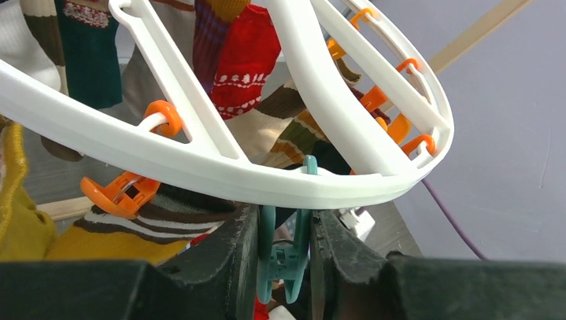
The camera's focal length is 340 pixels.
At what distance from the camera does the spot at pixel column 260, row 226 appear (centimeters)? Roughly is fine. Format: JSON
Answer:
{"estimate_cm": 13}
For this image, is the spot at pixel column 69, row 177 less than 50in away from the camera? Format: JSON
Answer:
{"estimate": true}
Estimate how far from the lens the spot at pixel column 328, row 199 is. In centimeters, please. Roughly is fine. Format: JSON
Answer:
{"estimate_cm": 12}
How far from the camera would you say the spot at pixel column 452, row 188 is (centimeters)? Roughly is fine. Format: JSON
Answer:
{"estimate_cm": 80}
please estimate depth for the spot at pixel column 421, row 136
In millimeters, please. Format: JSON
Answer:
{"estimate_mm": 190}
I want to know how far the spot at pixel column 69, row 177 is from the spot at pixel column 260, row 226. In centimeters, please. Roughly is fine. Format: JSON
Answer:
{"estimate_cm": 51}
